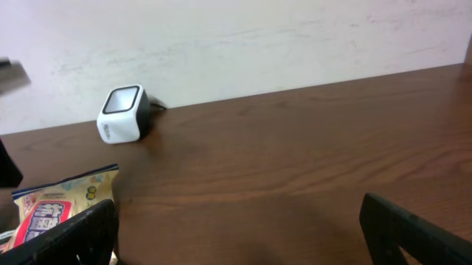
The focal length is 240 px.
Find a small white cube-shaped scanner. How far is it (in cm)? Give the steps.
Location: (123, 121)
Opposite edges: (96, 120), (151, 109)
Size in the image = sqrt((151 - 96)^2 + (120 - 109)^2) = 56 px
Real size: about 11.5 cm
Depth = focal length * real size / size in the image = 240 * 11.5 / 56 = 49.3 cm
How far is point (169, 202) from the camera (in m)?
0.335
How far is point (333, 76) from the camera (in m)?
0.582
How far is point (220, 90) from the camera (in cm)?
60.0
